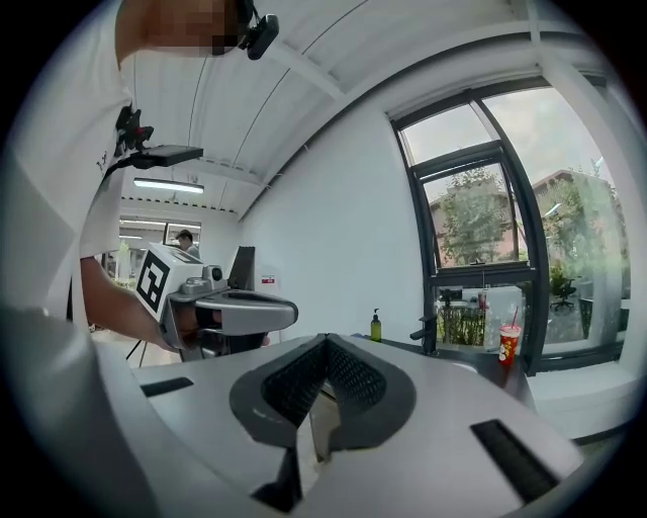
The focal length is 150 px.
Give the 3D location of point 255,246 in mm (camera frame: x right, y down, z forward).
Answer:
(-1272, -255, 2577)

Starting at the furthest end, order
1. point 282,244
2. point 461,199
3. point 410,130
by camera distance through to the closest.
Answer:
point 282,244 → point 410,130 → point 461,199

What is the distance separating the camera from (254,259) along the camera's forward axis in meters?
2.566

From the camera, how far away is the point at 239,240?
10.906ft

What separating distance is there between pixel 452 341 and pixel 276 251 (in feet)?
7.070

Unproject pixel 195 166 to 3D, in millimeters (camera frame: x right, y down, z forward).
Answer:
(-1783, -1286, 1502)

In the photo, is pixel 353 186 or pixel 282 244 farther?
pixel 282 244

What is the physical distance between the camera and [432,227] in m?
0.981

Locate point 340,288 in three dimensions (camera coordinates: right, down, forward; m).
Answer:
(0.114, 0.234, 1.247)

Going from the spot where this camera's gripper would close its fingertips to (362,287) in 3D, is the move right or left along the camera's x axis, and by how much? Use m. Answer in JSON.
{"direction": "right", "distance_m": 0.275}

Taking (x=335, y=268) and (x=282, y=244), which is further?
(x=282, y=244)

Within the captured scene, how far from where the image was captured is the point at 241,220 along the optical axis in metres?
3.386

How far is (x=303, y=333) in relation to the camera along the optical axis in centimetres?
154.1

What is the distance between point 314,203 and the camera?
151.1 cm

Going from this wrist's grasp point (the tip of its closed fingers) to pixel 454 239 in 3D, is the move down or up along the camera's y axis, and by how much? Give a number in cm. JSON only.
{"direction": "up", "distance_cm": 20.3}

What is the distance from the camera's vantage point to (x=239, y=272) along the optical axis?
7.315ft

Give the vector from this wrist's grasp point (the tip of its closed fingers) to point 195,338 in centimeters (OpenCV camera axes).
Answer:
(-13.6, 3.2, 1.9)

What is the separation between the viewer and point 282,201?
196.9 cm

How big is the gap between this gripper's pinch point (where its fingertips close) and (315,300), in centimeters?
138.0

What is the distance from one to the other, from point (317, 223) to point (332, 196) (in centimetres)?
28.8

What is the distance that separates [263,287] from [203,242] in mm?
2291

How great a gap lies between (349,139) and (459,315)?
179.7 centimetres

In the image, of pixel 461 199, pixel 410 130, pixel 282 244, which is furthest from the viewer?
pixel 282 244

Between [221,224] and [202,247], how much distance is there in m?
0.695

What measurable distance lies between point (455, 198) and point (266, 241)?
2323 mm

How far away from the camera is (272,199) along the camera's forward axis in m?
2.198

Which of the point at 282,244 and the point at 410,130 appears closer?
the point at 410,130
